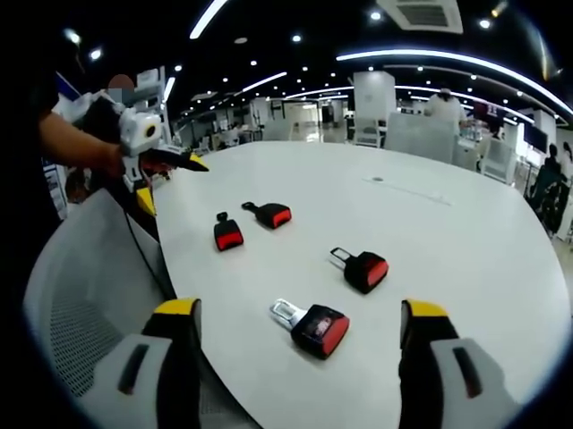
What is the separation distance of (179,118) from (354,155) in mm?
6592

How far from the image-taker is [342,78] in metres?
4.73

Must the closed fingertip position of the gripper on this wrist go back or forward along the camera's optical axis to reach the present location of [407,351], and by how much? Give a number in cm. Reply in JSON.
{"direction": "back", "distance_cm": 7.5}

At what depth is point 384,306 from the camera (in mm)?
196

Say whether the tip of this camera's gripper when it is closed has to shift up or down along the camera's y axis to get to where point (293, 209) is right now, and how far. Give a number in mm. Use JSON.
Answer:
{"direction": "up", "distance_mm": 84}

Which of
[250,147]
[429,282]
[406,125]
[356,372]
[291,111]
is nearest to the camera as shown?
[356,372]

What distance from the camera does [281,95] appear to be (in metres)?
5.73

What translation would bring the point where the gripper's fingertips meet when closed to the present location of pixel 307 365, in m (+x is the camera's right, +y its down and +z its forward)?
(0.011, 0.085, 0.023)

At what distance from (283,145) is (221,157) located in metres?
0.48

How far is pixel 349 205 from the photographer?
0.43m

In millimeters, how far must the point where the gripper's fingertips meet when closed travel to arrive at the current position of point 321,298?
110

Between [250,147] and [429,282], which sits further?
[250,147]

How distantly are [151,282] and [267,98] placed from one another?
7.07 metres

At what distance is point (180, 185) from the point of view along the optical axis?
30.48 inches

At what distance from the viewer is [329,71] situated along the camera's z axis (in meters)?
4.45

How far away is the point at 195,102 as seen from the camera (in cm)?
496.2

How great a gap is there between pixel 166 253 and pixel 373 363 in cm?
40.3

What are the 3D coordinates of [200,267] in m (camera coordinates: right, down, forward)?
(-0.158, 0.083, 0.289)

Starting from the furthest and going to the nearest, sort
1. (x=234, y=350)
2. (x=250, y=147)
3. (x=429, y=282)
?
1. (x=250, y=147)
2. (x=429, y=282)
3. (x=234, y=350)

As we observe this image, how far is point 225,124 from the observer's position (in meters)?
5.50

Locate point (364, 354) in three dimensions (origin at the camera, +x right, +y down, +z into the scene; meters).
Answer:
(0.075, 0.140, 0.148)

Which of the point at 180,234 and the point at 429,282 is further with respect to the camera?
the point at 180,234

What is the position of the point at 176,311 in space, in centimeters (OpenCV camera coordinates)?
(-5.0, 4.0, 6.3)

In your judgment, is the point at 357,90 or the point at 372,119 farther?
the point at 357,90

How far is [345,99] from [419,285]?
21.452 feet

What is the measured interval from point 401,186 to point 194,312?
0.60 m

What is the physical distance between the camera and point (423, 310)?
6.1 centimetres
